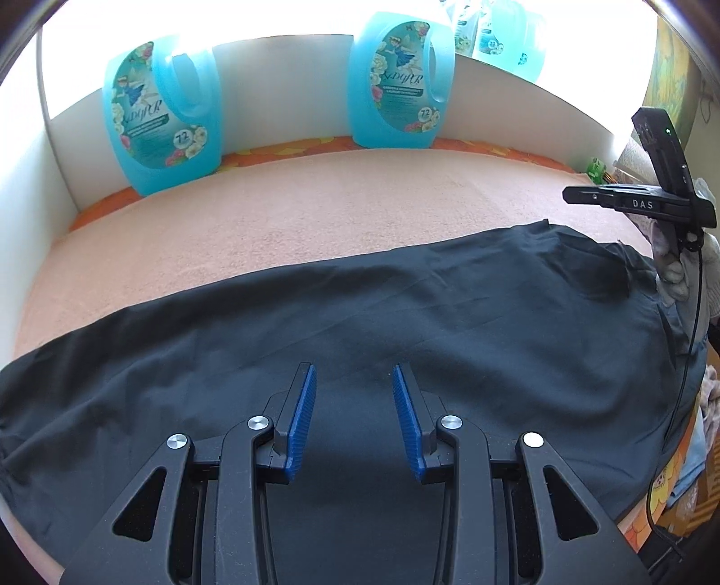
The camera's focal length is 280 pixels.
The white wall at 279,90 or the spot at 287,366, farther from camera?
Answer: white wall at 279,90
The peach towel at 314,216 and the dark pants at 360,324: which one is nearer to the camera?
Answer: dark pants
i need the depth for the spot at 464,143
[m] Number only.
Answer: 0.434
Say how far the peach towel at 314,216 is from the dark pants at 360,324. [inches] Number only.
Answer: 4.8
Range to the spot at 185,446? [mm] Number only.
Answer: 62
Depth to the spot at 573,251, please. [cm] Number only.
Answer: 20.0
